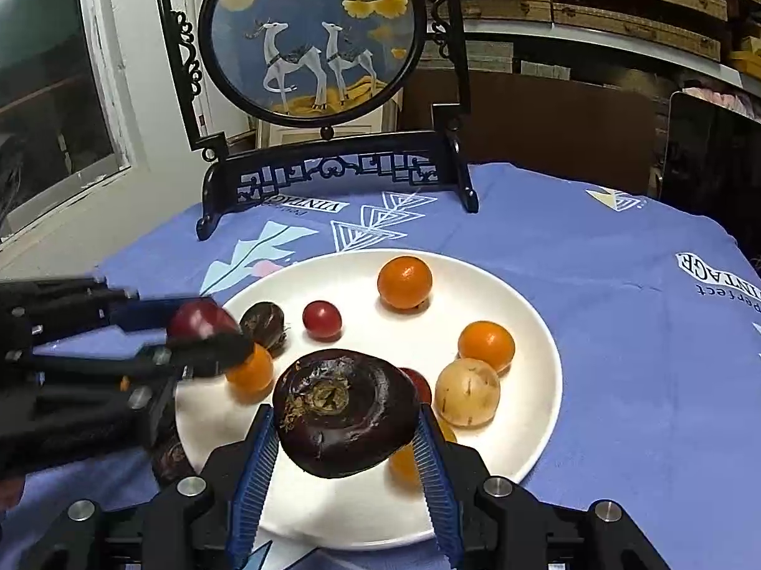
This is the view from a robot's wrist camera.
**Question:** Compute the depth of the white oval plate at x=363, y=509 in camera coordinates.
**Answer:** Around 18.9cm.

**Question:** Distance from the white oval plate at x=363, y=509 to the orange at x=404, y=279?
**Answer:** About 17.5cm, straight-line.

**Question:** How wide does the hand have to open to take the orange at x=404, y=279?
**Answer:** 4.4cm, roughly.

